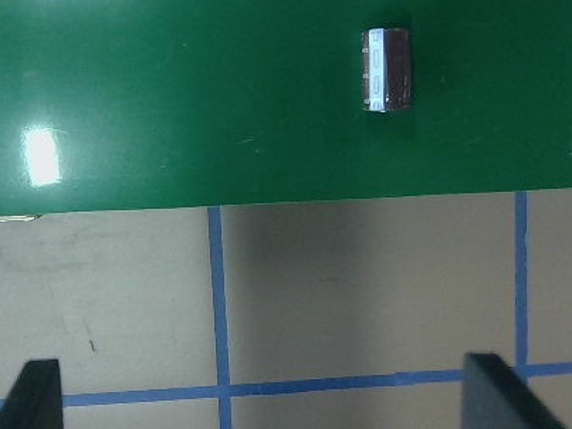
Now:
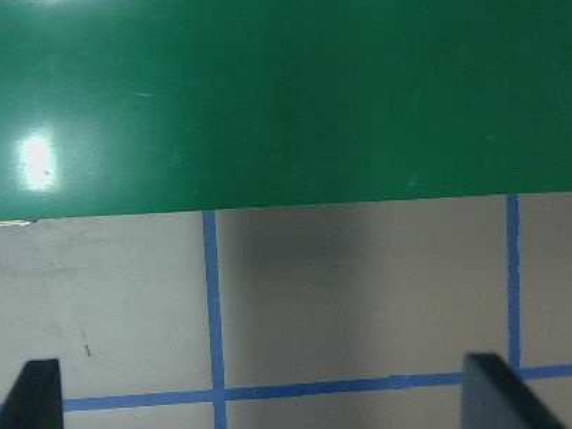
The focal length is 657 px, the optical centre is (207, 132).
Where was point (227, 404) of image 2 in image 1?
[232, 400]
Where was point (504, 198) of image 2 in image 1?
[512, 194]
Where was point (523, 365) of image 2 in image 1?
[530, 362]
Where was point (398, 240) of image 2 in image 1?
[404, 236]
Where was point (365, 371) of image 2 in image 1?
[371, 367]
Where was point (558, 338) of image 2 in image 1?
[566, 335]
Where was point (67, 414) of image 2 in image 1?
[70, 411]
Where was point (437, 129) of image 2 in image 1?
[446, 125]
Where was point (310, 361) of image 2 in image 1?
[315, 357]
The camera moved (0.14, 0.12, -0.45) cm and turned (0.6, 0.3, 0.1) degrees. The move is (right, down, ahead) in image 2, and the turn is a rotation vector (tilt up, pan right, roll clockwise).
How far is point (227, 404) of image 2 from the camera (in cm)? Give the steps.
In image 1: (232, 400)
Lens distortion: small
With the camera's turn undone = (232, 400) rotated by (-0.6, -0.3, -0.1) degrees = (229, 408)
Disparity in y = 408 − 404 = 4 px, too small to triangulate
Estimated depth ≈ 53.0 cm
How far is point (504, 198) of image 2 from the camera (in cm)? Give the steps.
In image 1: (512, 194)
Lens distortion: small
With the camera's turn undone = (512, 194) rotated by (-0.6, -0.3, -0.1) degrees = (508, 200)
Disparity in x = 508 − 504 = 4 px, too small to triangulate
Estimated depth ≈ 51.9 cm
